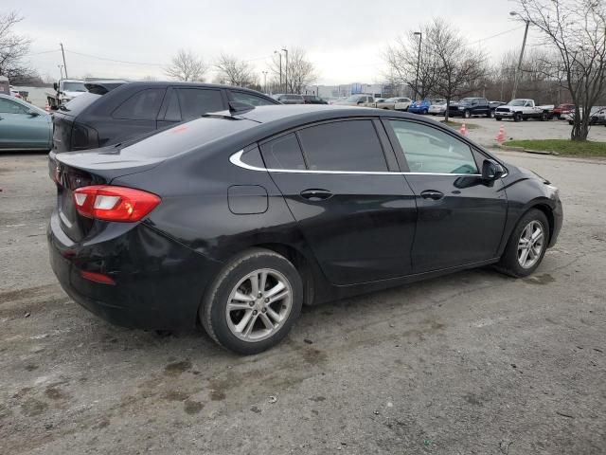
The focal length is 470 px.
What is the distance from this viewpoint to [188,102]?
651cm

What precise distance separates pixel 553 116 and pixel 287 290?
158ft

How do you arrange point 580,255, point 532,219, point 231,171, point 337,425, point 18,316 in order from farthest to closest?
point 580,255
point 532,219
point 18,316
point 231,171
point 337,425

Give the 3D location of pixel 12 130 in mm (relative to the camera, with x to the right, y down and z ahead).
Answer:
(-6731, -2251, 10961)

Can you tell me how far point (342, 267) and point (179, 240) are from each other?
118 cm

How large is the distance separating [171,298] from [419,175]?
2.08 m

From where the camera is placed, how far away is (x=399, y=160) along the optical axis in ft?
11.8

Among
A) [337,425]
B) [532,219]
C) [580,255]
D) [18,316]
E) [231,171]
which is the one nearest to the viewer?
[337,425]

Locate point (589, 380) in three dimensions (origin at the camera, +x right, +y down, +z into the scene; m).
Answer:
(1.74, 0.93, 2.88)

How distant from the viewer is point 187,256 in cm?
265

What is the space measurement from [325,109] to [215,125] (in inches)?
31.9

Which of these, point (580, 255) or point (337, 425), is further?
point (580, 255)

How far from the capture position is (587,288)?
436cm

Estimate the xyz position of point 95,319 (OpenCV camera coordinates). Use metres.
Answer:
(-1.51, 0.67, 3.43)

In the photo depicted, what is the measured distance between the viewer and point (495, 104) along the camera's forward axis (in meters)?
45.7

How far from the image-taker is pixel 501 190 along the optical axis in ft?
13.7

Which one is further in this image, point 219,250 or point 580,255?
point 580,255

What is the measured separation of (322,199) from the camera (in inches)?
123

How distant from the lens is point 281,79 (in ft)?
219

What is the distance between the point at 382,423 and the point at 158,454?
1106mm

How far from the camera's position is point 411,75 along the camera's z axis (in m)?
40.2

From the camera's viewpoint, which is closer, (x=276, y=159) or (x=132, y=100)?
(x=276, y=159)

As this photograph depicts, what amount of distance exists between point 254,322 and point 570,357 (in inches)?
82.9
